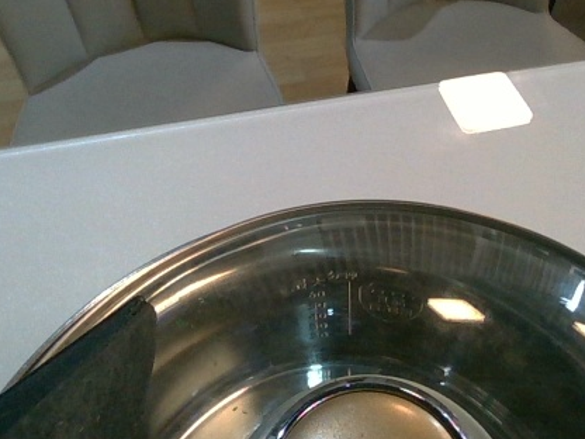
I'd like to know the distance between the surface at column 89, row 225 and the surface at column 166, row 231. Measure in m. It's about 0.062m.
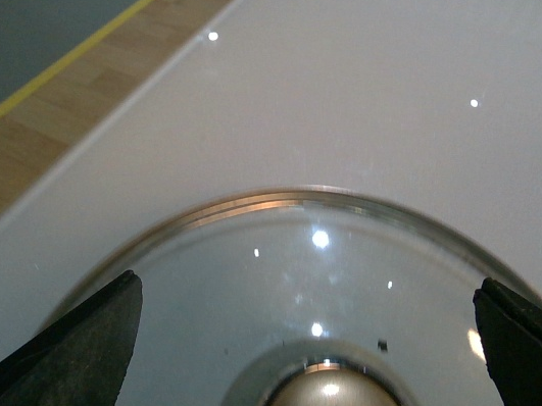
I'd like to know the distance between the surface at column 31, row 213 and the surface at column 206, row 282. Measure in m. It's about 0.113m.
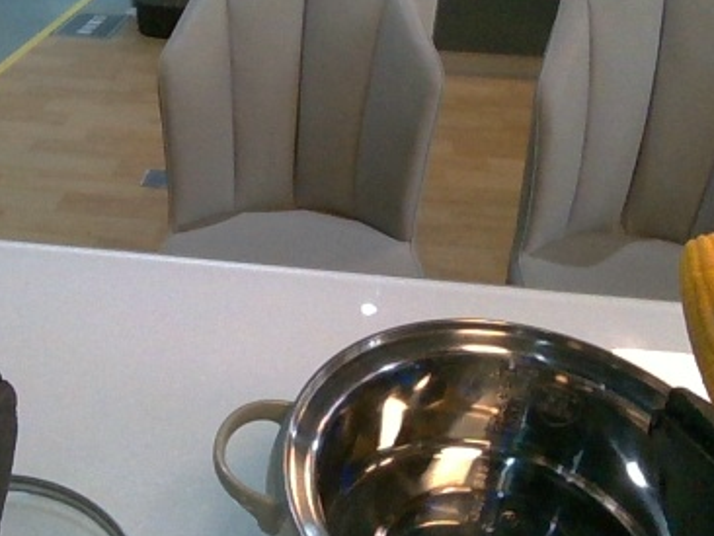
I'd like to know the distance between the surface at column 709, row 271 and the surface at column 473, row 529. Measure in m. It's about 0.218m.
